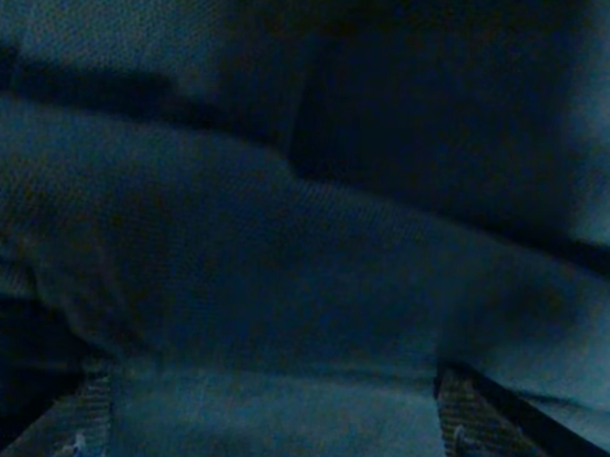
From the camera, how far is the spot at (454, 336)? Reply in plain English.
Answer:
That's 100 millimetres.
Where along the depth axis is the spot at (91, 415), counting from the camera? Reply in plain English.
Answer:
It's roughly 84 millimetres from the lens.
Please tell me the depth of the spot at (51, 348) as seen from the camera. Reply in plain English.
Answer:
84 millimetres.
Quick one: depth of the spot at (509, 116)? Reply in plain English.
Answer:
I'd say 96 millimetres.
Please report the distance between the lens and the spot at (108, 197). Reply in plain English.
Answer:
78 millimetres.
